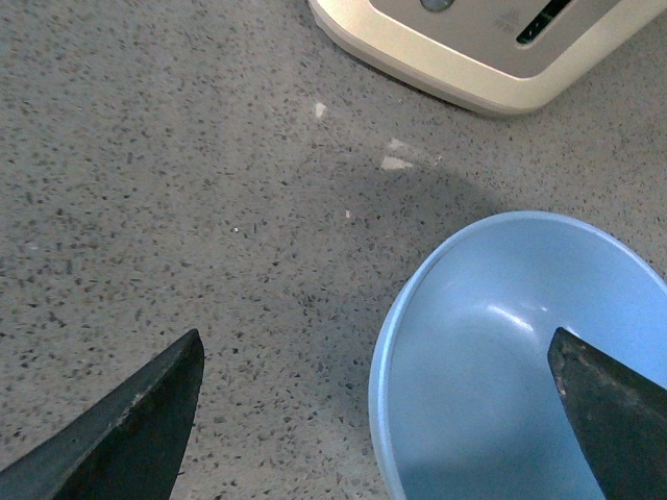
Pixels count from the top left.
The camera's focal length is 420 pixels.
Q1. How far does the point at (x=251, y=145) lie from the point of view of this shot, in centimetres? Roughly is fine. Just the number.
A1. 19

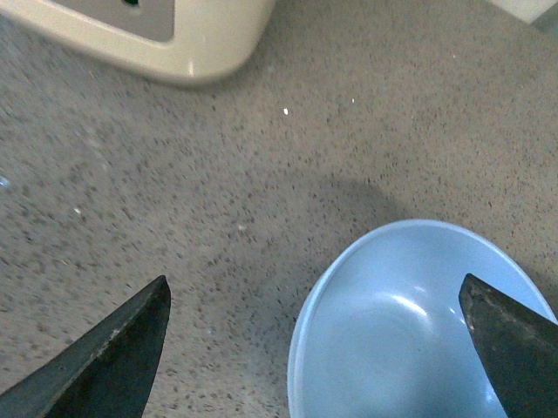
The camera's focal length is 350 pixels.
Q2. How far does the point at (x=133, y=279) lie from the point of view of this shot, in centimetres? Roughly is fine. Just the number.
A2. 16

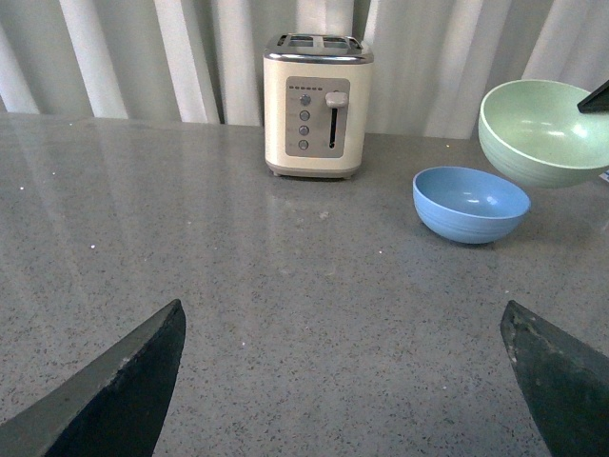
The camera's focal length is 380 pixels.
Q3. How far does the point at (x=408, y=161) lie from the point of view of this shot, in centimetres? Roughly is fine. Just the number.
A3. 67

